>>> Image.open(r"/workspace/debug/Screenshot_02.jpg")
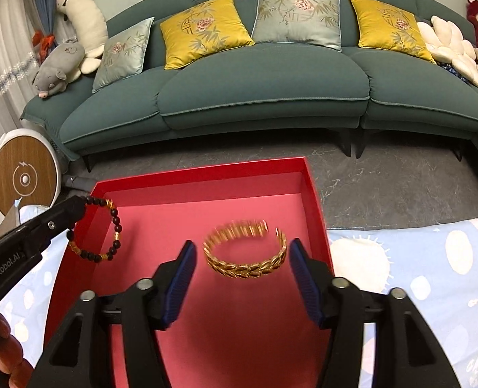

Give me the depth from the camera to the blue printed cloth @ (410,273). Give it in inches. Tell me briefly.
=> I'd estimate 5.1 inches.
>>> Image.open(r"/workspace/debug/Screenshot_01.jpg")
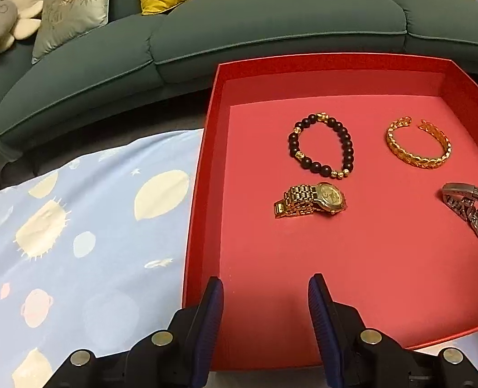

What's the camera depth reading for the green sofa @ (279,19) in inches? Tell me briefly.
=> Estimated at 23.9 inches.
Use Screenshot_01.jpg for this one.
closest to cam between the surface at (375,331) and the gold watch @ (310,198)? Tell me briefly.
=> Should be the surface at (375,331).
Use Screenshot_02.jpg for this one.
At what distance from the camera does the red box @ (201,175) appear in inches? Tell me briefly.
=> 7.9 inches.
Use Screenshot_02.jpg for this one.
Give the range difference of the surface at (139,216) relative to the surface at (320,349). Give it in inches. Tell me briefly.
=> 4.5 inches behind.
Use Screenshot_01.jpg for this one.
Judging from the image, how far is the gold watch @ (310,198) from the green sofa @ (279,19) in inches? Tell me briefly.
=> I'd say 24.4 inches.
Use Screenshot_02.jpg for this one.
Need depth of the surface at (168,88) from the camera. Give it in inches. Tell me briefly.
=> It's roughly 24.9 inches from the lens.
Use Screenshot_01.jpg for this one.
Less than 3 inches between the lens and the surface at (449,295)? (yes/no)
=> no
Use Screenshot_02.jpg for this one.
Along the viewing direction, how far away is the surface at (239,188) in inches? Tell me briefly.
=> The depth is 8.3 inches.
